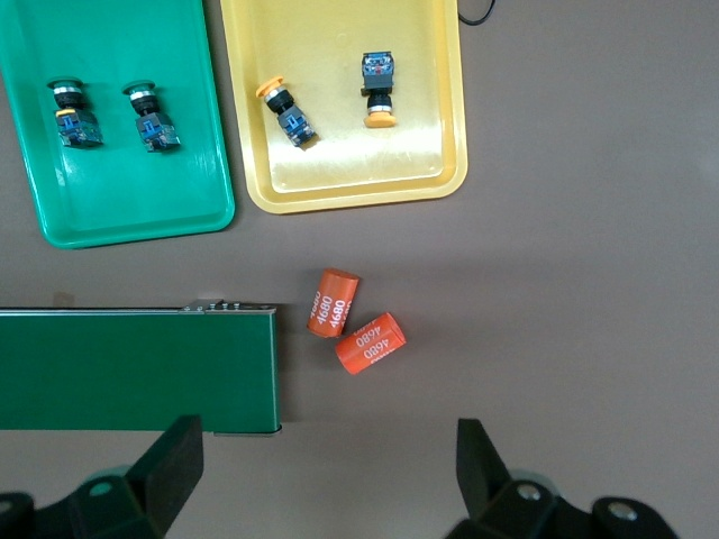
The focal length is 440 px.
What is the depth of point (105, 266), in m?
0.57
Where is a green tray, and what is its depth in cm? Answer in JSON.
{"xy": [108, 193], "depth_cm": 55.8}
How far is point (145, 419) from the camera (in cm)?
52.9
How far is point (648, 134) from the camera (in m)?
0.52
